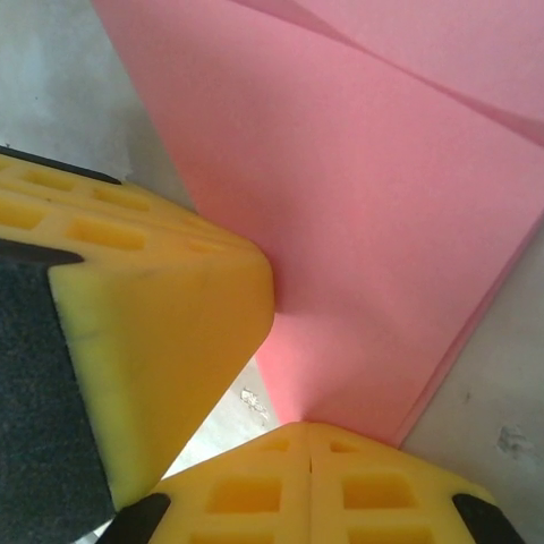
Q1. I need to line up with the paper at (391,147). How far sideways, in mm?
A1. 11 to the right

